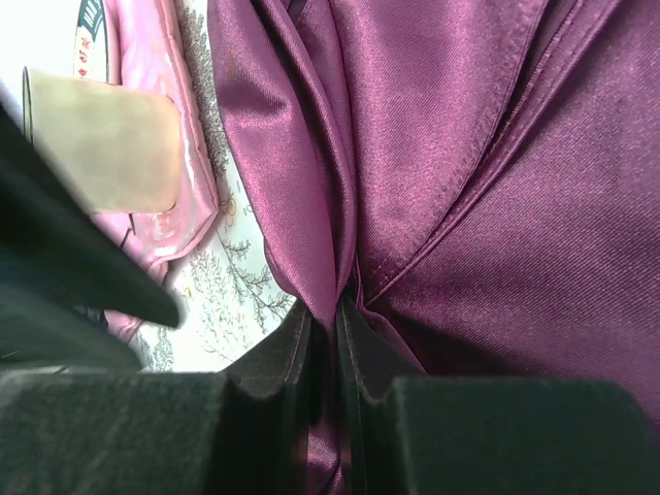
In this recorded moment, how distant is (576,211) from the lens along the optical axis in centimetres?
9.2

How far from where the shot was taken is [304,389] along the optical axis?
0.216 feet

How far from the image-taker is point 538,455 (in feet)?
0.098

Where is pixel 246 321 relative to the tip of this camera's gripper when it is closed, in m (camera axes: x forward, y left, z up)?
(0.071, 0.044, -0.018)

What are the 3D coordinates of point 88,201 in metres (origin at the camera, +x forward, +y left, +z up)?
(0.249, 0.150, 0.031)

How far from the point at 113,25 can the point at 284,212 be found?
1.144 ft

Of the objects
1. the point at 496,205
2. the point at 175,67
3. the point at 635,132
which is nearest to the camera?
the point at 635,132

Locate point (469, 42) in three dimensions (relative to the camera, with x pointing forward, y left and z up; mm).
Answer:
(106, -37, 55)

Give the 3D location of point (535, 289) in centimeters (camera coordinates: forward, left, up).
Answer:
(10.0, -5.1, -0.9)

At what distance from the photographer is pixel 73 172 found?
0.234 m

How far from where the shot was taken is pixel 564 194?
3.69 inches

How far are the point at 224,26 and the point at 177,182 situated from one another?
150 mm

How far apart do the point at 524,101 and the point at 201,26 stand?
22.2 centimetres

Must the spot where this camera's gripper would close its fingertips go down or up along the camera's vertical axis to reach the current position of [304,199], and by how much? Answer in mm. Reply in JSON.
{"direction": "up", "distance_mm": 35}

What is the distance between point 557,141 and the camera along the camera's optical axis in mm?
94

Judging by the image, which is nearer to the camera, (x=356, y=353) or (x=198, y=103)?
(x=356, y=353)

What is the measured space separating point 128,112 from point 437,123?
211 mm

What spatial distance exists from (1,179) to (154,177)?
0.156 metres

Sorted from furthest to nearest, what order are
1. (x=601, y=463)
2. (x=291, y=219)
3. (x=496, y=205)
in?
(x=291, y=219) > (x=496, y=205) > (x=601, y=463)

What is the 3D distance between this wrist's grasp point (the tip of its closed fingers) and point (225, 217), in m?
0.111

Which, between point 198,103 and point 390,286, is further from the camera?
point 198,103

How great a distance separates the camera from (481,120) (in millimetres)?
106

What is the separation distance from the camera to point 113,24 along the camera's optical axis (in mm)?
358

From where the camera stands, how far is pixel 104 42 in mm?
361

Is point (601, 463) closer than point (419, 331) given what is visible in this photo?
Yes

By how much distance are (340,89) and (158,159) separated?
0.174 meters

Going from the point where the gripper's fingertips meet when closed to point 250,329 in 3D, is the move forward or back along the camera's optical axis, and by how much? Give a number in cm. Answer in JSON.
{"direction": "forward", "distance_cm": 6.9}
